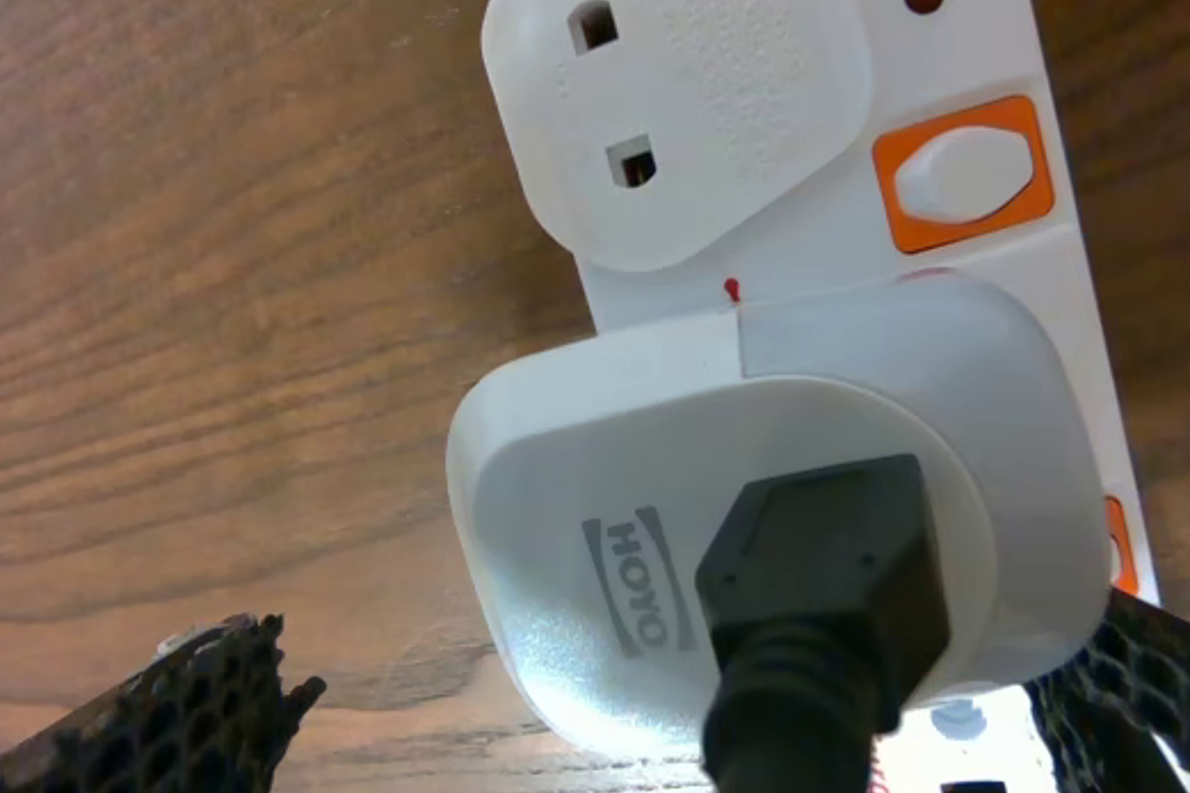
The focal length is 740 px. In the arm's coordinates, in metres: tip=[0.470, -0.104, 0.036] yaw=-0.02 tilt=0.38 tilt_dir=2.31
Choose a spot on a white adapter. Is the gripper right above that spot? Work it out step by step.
White adapter: pixel (579, 503)
Spot straight below the gripper: (617, 657)
Gap right in the picture ≈ 0.000 m
Gap up in the picture ≈ 0.024 m
Picture right, in the arm's axes = (cos(yaw), sin(yaw)) = (cos(-0.02), sin(-0.02)) = (1.000, -0.020)
Picture up, in the arm's axes = (-sin(yaw), cos(yaw)) = (0.020, 1.000)
Move = gap right * picture right + gap up * picture up = 0.000 * (1.000, -0.020) + 0.024 * (0.020, 1.000) = (0.000, 0.024) m
Target = tip + move = (0.470, -0.104) + (0.000, 0.024) = (0.470, -0.080) m
Length of the move = sqrt(0.000^2 + 0.024^2) = 0.024 m
Lined up (within 0.02 m)? 0.024 >= 0.02, so no
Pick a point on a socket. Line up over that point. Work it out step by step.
Socket: pixel (1060, 298)
Spot straight below the gripper: (617, 657)
Gap right in the picture ≈ 0.052 m
Gap up in the picture ≈ 0.045 m
Picture right, in the arm's axes = (cos(yaw), sin(yaw)) = (cos(-0.02), sin(-0.02)) = (1.000, -0.020)
Picture up, in the arm's axes = (-sin(yaw), cos(yaw)) = (0.020, 1.000)
Move = gap right * picture right + gap up * picture up = 0.052 * (1.000, -0.020) + 0.045 * (0.020, 1.000) = (0.053, 0.044) m
Target = tip + move = (0.470, -0.104) + (0.053, 0.044) = (0.523, -0.060) m
Length of the move = sqrt(0.053^2 + 0.044^2) = 0.069 m
Lined up before moving (within 0.02 m)? 0.069 >= 0.02, so no
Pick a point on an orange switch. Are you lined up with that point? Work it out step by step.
Orange switch: pixel (965, 172)
Spot straight below the gripper: (617, 657)
Gap right in the picture ≈ 0.039 m
Gap up in the picture ≈ 0.061 m
Picture right, in the arm's axes = (cos(yaw), sin(yaw)) = (cos(-0.02), sin(-0.02)) = (1.000, -0.020)
Picture up, in the arm's axes = (-sin(yaw), cos(yaw)) = (0.020, 1.000)
Move = gap right * picture right + gap up * picture up = 0.039 * (1.000, -0.020) + 0.061 * (0.020, 1.000) = (0.040, 0.060) m
Target = tip + move = (0.470, -0.104) + (0.040, 0.060) = (0.510, -0.044) m
Length of the move = sqrt(0.040^2 + 0.060^2) = 0.072 m
Lined up (within 0.02 m)? 0.072 >= 0.02, so no
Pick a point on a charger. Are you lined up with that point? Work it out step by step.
Charger: pixel (811, 583)
Spot straight below the gripper: (617, 657)
Gap right in the picture ≈ 0.023 m
Gap up in the picture ≈ 0.029 m
Picture right, in the arm's axes = (cos(yaw), sin(yaw)) = (cos(-0.02), sin(-0.02)) = (1.000, -0.020)
Picture up, in the arm's axes = (-sin(yaw), cos(yaw)) = (0.020, 1.000)
Move = gap right * picture right + gap up * picture up = 0.023 * (1.000, -0.020) + 0.029 * (0.020, 1.000) = (0.024, 0.029) m
Target = tip + move = (0.470, -0.104) + (0.024, 0.029) = (0.494, -0.075) m
Length of the move = sqrt(0.024^2 + 0.029^2) = 0.038 m
Lined up (within 0.02 m)? 0.038 >= 0.02, so no
